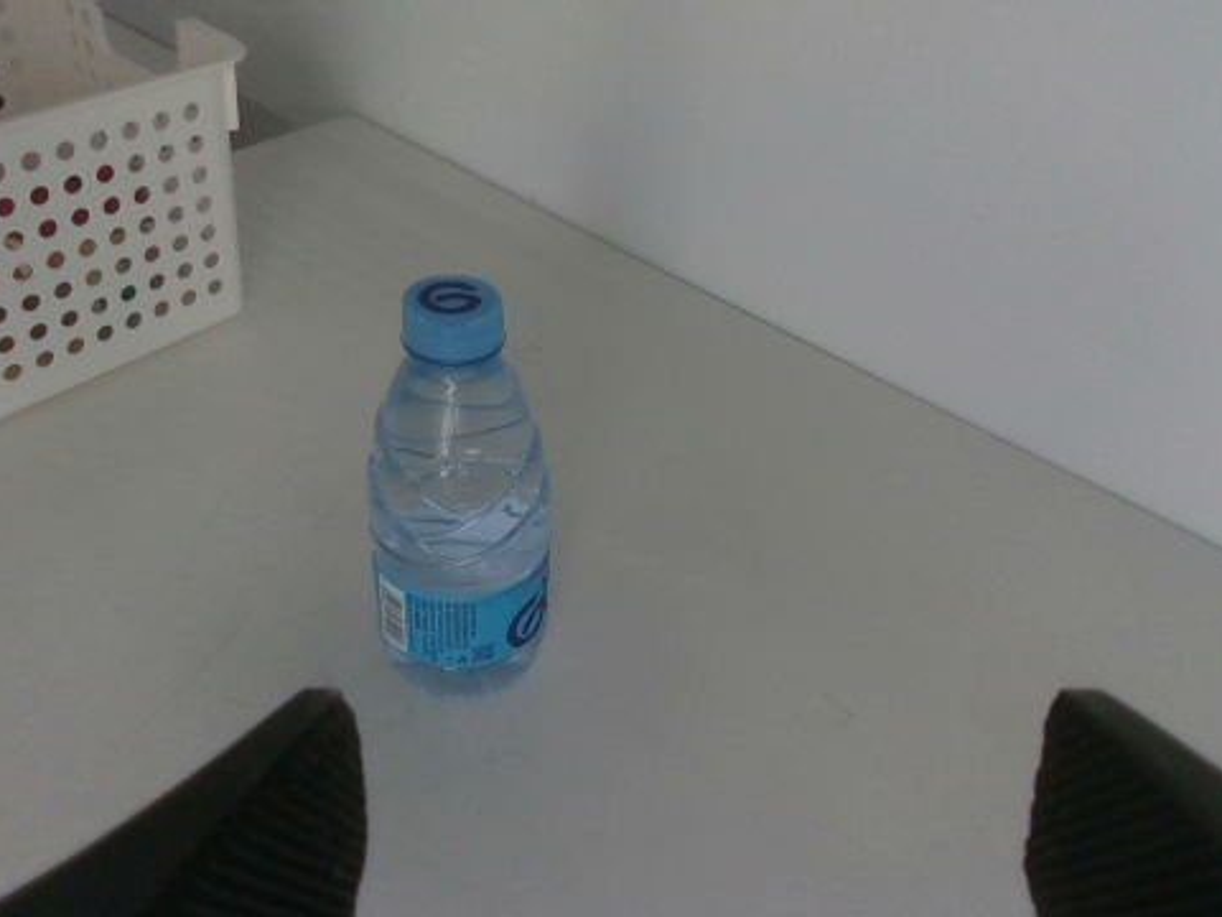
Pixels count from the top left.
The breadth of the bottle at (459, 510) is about 59 millimetres.
